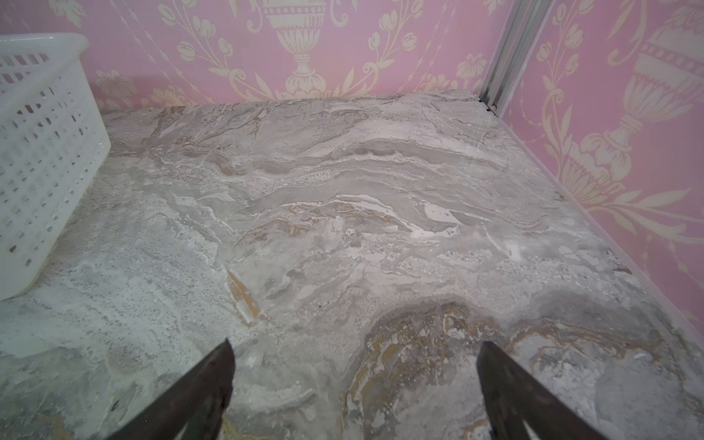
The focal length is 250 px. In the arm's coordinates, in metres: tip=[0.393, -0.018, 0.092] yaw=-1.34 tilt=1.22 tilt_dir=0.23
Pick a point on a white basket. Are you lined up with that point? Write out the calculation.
White basket: pixel (67, 129)
Where the gripper would land if lowered straight down: (353, 398)
Offset right in the picture ≈ -0.262 m
Offset up in the picture ≈ 0.179 m
Picture right, in the arm's axes = (cos(yaw), sin(yaw)) = (cos(-1.34), sin(-1.34)) = (0.229, -0.973)
Picture up, in the arm's axes = (-sin(yaw), cos(yaw)) = (0.973, 0.229)
Move = offset right * picture right + offset up * picture up = -0.262 * (0.229, -0.973) + 0.179 * (0.973, 0.229) = (0.114, 0.296) m
Target = tip + move = (0.393, -0.018) + (0.114, 0.296) = (0.507, 0.278) m
Distance to move = sqrt(0.114^2 + 0.296^2) = 0.317 m
Lined up (within 0.02 m)? 0.317 >= 0.02, so no
